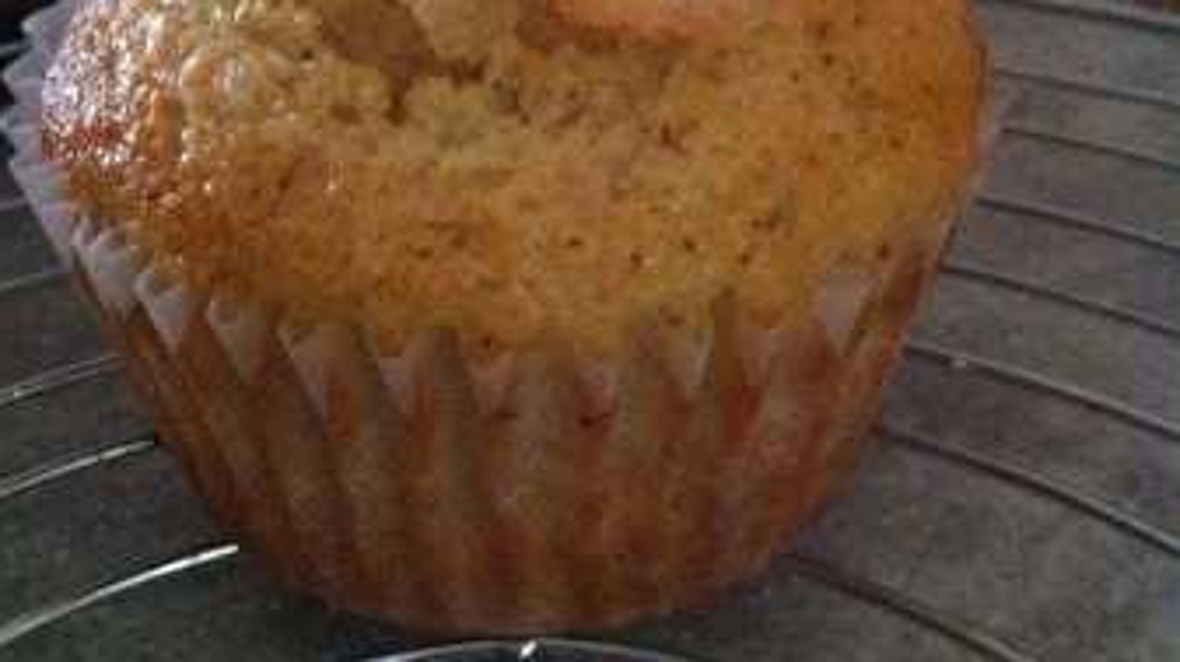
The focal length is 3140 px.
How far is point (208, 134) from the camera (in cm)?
23.1
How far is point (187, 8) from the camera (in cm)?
23.8
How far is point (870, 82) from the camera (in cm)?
23.5
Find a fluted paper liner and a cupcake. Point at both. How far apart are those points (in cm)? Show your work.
Fluted paper liner: pixel (491, 436), depth ~ 23.0 cm
Cupcake: pixel (509, 169), depth ~ 22.5 cm
Difference in the image plane ~ 2.0 cm
Depth difference = 23.0 - 22.5 = 0.5 cm
Distance = sqrt(difference in the image plane**2 + depth difference**2) = sqrt(2.0**2 + 0.5**2) = 2.1 cm
